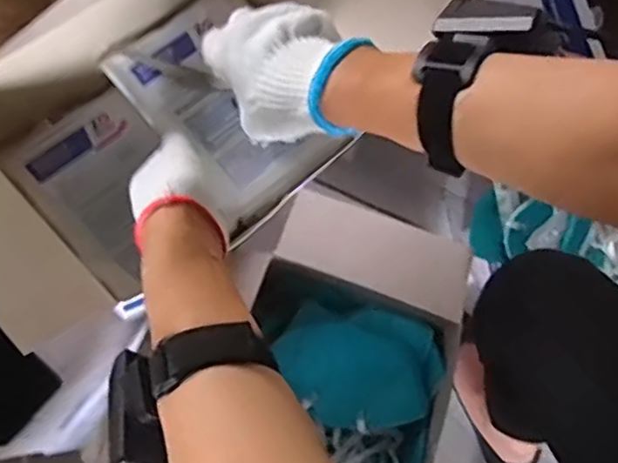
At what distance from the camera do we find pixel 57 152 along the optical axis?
22.67 inches

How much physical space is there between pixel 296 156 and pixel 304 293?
205 mm

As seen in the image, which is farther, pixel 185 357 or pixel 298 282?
pixel 298 282

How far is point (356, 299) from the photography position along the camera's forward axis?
699 millimetres

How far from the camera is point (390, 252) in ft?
2.139

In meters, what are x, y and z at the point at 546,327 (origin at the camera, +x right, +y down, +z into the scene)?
(0.180, 0.073, 0.511)

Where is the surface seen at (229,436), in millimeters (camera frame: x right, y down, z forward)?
(-36, 92, 297)

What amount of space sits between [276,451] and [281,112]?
0.741 feet

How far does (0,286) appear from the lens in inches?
15.87

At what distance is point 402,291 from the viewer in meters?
0.644

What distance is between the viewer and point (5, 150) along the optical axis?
551 mm

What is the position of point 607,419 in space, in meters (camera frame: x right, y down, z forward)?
(0.214, 0.135, 0.487)

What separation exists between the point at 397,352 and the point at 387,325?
0.031m

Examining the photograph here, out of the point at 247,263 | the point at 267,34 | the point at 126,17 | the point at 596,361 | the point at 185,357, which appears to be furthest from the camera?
the point at 247,263

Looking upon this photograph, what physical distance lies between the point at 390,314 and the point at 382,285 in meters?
0.063

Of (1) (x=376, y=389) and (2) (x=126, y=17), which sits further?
(1) (x=376, y=389)

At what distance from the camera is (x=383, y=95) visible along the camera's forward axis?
0.382 meters

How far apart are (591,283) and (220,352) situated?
324 millimetres

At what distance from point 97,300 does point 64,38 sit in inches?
8.77

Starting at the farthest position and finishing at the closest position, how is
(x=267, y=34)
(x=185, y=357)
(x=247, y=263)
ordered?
(x=247, y=263) > (x=267, y=34) > (x=185, y=357)

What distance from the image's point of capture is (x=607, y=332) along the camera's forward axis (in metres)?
0.500

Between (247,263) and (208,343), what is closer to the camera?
(208,343)

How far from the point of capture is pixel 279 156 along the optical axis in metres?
0.542
